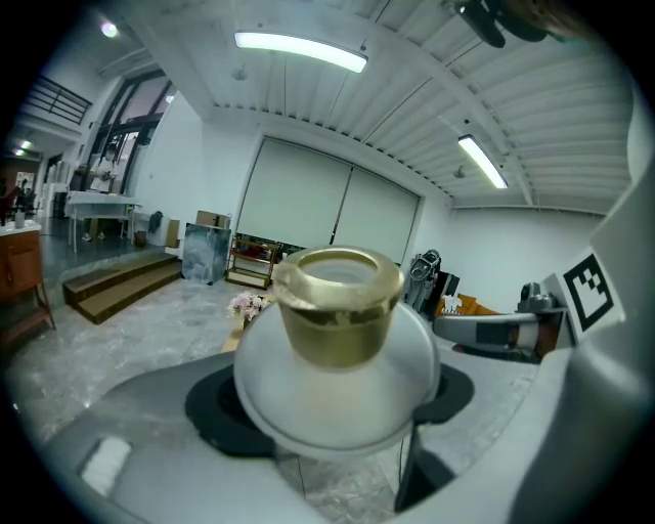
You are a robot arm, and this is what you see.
Of the surface at [222, 231] and the gold cap near [339, 307], the more remote from the camera is the surface at [222, 231].
The camera is separated from the surface at [325, 226] by 2.67 metres.
Between the surface at [441, 200] and the surface at [222, 157], the one that lies farther from the camera is the surface at [441, 200].
The surface at [316, 194] sits 2.51 metres from the camera.
Depth-wise, of the surface at [199, 257] and the surface at [264, 201], the nearer is the surface at [199, 257].
